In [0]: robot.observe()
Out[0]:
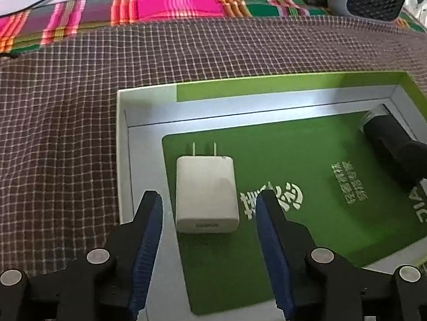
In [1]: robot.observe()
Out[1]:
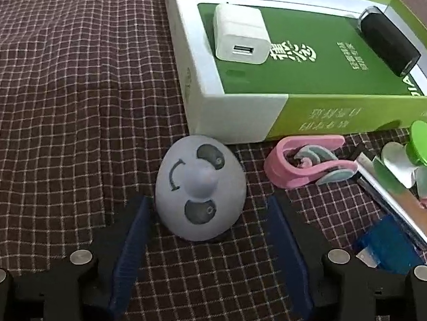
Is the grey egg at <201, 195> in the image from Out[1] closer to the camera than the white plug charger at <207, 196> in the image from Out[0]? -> Yes.
